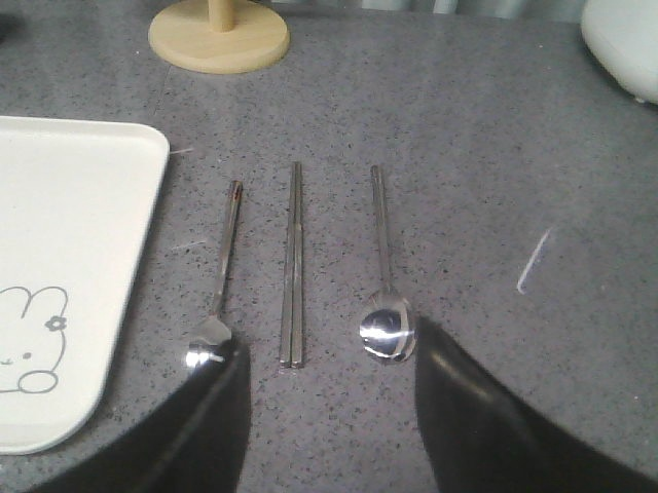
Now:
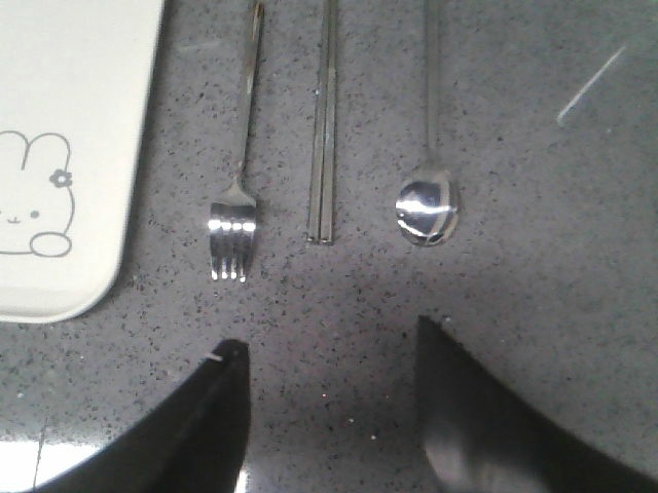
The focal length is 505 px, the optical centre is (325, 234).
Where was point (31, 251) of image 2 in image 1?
[18, 388]
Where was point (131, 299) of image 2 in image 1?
[108, 430]
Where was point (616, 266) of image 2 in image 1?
[571, 373]
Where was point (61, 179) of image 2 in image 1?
[56, 324]
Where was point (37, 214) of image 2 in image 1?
[29, 355]
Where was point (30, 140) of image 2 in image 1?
[33, 293]
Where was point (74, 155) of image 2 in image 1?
[70, 303]
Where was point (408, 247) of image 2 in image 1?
[374, 365]
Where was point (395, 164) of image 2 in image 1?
[356, 295]
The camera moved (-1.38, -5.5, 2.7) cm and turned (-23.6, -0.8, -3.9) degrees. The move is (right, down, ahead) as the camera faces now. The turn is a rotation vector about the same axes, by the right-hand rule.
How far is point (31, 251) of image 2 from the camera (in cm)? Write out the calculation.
In image 1: (18, 388)
Lens distortion: small
Corrected for the turn = (18, 388) rotated by (23.6, 0.8, 3.9) degrees = (34, 155)
Shift in y = 155 - 251 = -96 px
Pixels from centre = 155 - 234 = -79 px
Depth = (focal length * move down - pixels from centre * move ahead) / shift = (505 * (-5.5) - (-79) * 2.7) / (-96) = (-2777.5 - (-213.3)) / (-96) = -2564.2 / (-96) = 26.7 cm
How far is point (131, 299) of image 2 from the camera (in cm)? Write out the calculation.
In image 1: (108, 430)
Lens distortion: small
Corrected for the turn = (108, 430) rotated by (23.6, 0.8, 3.9) degrees = (124, 199)
Shift in y = 199 - 299 = -100 px
Pixels from centre = 199 - 234 = -35 px
Depth = (focal length * move down - pixels from centre * move ahead) / shift = (505 * (-5.5) - (-35) * 2.7) / (-100) = (-2777.5 - (-94.5)) / (-100) = -2683 / (-100) = 26.8 cm
